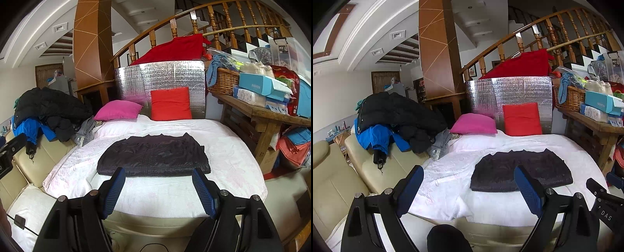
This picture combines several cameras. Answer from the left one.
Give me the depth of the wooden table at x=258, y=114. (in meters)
Approximately 0.455 m.
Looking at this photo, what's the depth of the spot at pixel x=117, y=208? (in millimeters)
Its depth is about 383 mm.
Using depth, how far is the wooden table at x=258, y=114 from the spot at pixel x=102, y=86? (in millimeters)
I get 1322 mm.
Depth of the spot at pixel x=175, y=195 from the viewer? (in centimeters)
Approximately 40.7 cm.
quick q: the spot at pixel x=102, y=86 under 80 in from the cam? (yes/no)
yes
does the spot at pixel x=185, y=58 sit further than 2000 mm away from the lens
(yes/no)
no
